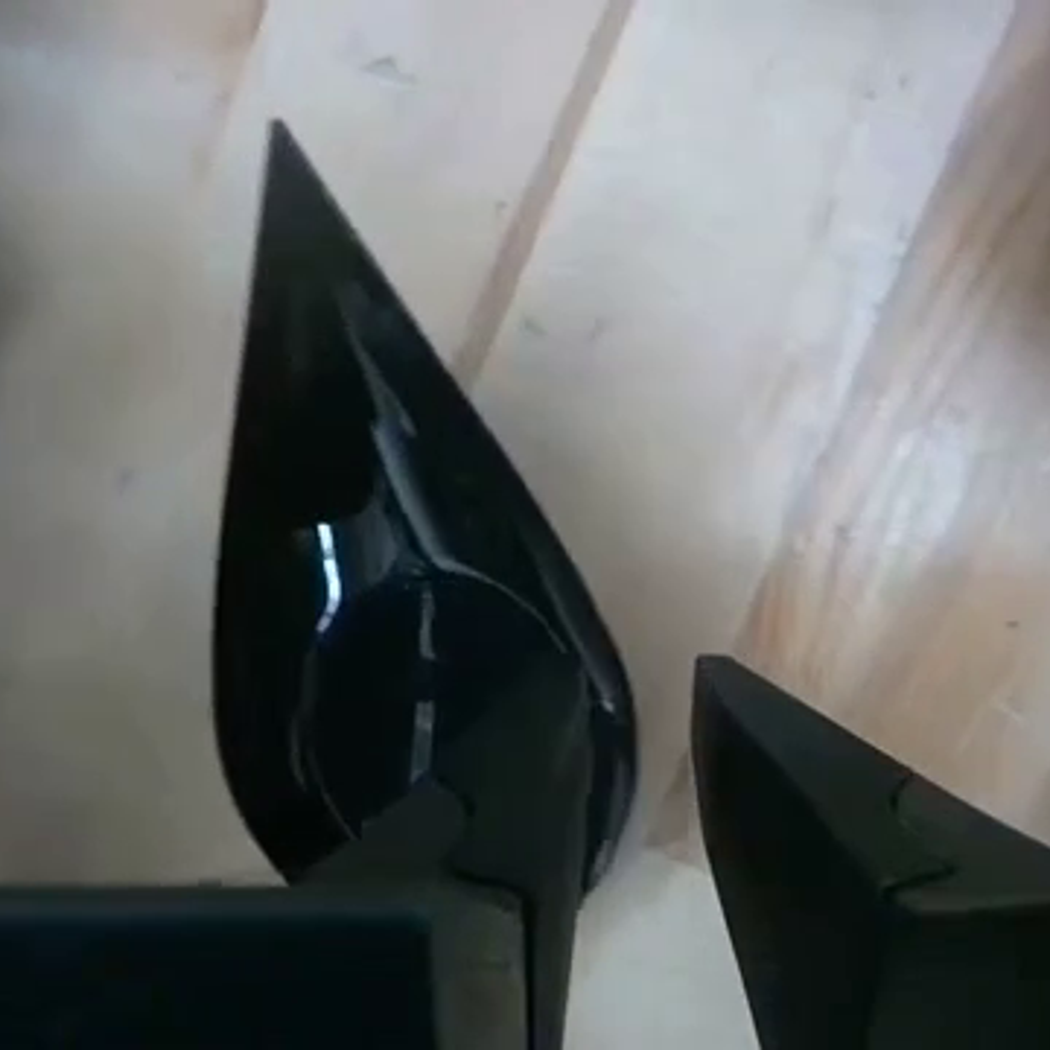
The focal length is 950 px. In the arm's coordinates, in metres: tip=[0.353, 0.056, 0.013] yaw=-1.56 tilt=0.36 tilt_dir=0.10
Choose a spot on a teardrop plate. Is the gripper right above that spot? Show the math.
Teardrop plate: at (392, 657)
Going straight down, the gripper lands at: (634, 671)
Error right in the picture ≈ -0.029 m
Error up in the picture ≈ 0.003 m
Picture right, in the arm's axes = (cos(yaw), sin(yaw)) = (cos(-1.56), sin(-1.56)) = (0.011, -1.000)
Picture up, in the arm's axes = (-sin(yaw), cos(yaw)) = (1.000, 0.011)
Move = error right * picture right + error up * picture up = -0.029 * (0.011, -1.000) + 0.003 * (1.000, 0.011) = (0.003, 0.029) m
Target = tip + move = (0.353, 0.056) + (0.003, 0.029) = (0.356, 0.085) m
Length of the move = sqrt(0.003^2 + 0.029^2) = 0.029 m
Lined up (within 0.02 m)? 0.029 >= 0.02, so no
